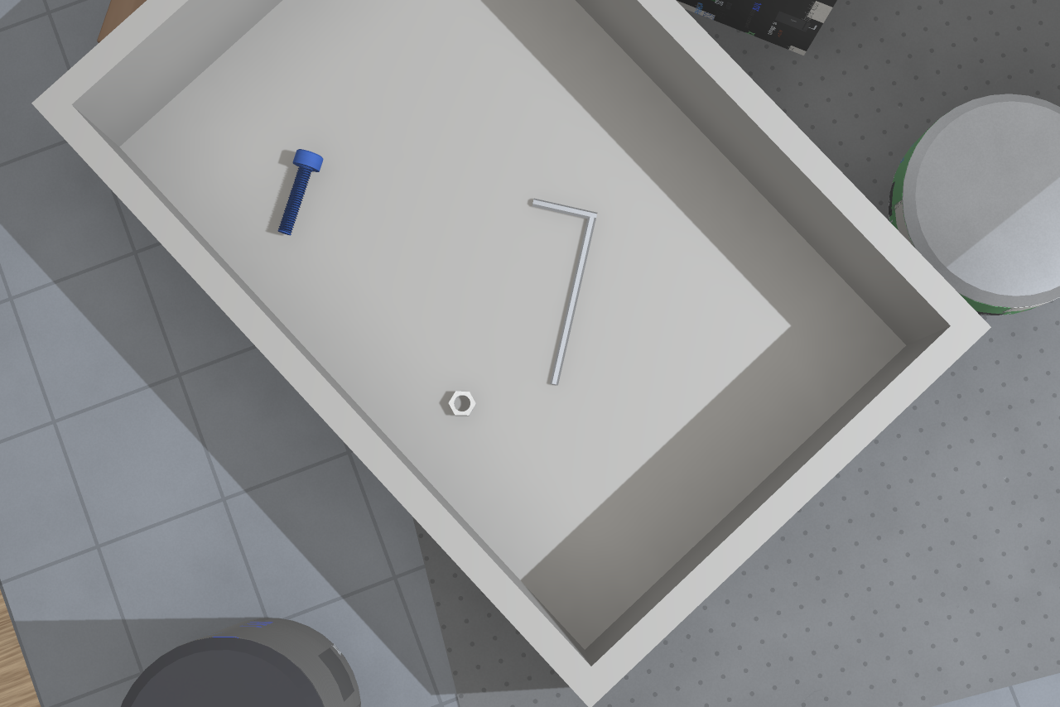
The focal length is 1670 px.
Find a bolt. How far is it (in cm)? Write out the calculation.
Position in the image: (299, 186)
Endpoints: (284, 232), (311, 151)
Size in the image = sqrt((311 - 284)^2 + (232 - 151)^2) = 85 px
Real size ≈ 3.4 cm
Depth = focal length * real size / size in the image = 1670 * 3.4 / 85 = 66.8 cm
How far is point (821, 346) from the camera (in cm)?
67.9
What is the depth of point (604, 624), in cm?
66.9
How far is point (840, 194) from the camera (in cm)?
61.2
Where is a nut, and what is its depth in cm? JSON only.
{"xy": [455, 397], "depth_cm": 67.2}
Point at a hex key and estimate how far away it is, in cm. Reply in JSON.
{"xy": [576, 277], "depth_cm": 67.9}
